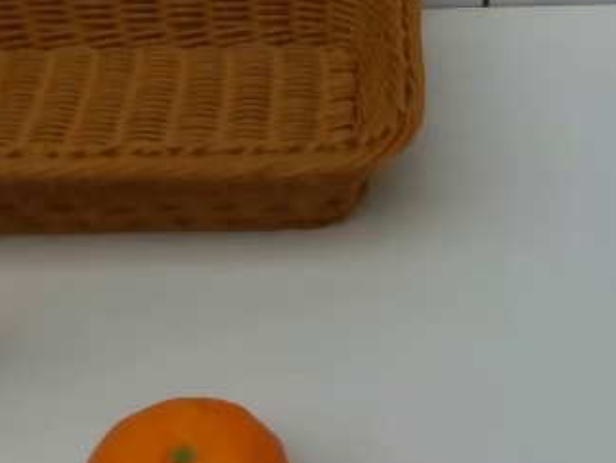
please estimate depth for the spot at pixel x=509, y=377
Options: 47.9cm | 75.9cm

47.9cm

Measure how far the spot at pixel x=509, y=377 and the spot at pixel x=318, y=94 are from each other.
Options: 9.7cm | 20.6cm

20.6cm

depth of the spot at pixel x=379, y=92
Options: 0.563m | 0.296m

0.563m

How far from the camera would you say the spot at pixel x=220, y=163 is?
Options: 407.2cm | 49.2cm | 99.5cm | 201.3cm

49.2cm

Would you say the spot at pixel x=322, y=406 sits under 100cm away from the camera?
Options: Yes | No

Yes

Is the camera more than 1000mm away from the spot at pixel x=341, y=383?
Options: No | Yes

No

